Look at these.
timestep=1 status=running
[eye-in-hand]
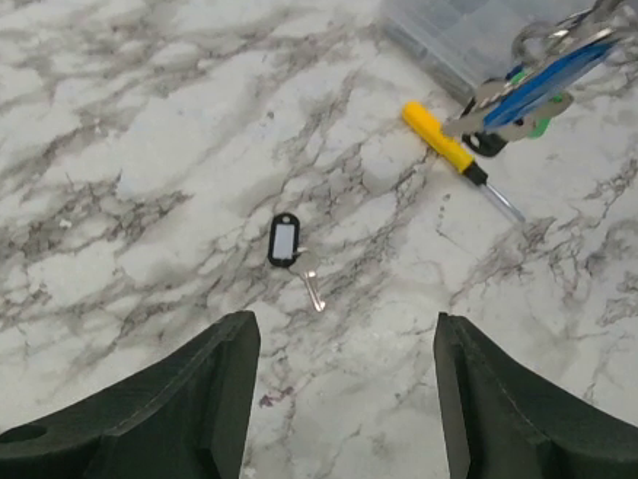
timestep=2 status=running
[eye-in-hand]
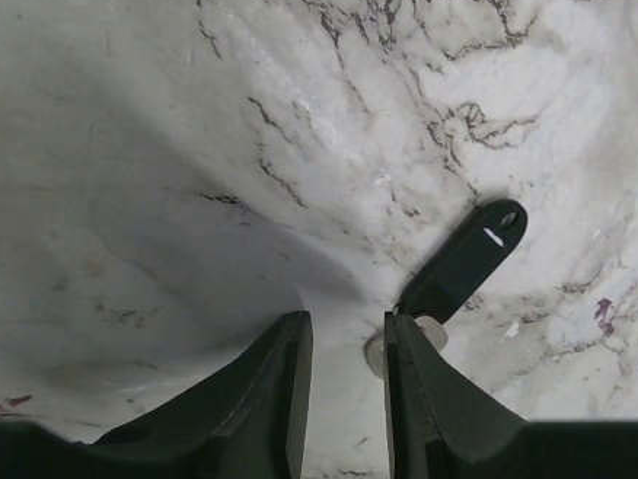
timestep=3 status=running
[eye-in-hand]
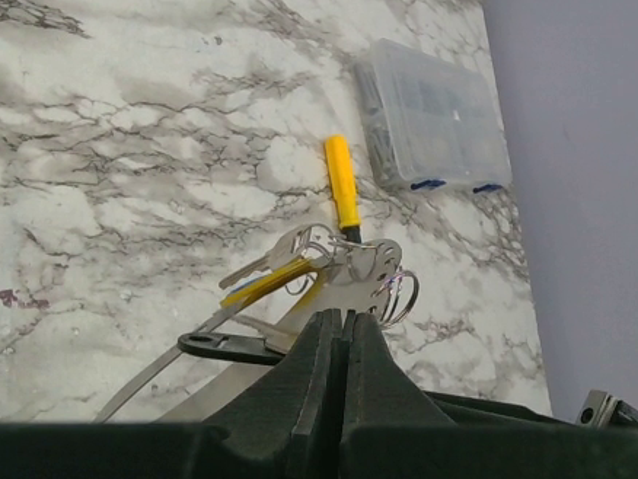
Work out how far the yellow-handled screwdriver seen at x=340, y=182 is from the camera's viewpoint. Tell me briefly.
It's 48.0 cm away.

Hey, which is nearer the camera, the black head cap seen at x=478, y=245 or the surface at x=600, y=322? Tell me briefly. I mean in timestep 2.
The black head cap seen at x=478, y=245, I think.

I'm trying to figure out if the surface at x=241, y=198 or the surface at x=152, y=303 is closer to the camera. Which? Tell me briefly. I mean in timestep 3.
I'd say the surface at x=152, y=303.

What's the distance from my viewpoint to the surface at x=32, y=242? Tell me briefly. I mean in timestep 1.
Its depth is about 42.4 cm.

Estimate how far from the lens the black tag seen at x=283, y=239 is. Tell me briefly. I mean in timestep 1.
The camera is 44.5 cm from the black tag seen at x=283, y=239.

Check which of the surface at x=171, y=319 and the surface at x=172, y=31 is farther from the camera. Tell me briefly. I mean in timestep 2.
The surface at x=171, y=319 is more distant.

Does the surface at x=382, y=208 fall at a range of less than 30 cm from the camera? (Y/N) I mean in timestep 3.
N.

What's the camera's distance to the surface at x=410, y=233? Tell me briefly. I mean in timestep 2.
Maybe 15.4 cm.

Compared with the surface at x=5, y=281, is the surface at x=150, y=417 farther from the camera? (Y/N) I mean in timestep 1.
N.

